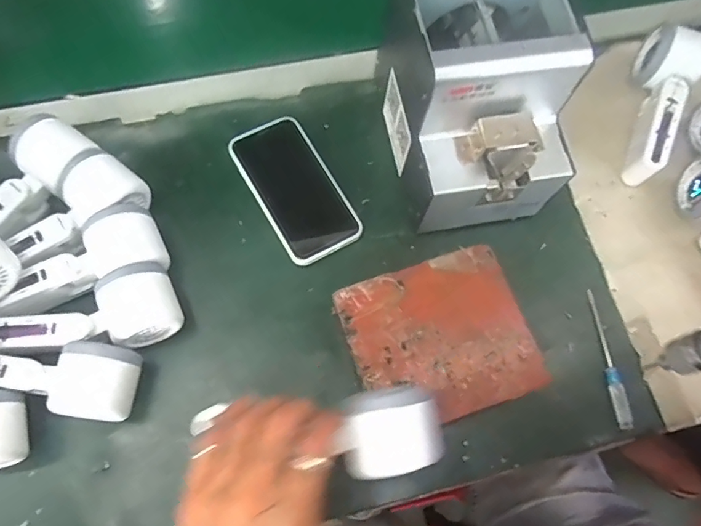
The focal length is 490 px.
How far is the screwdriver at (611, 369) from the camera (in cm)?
43.7
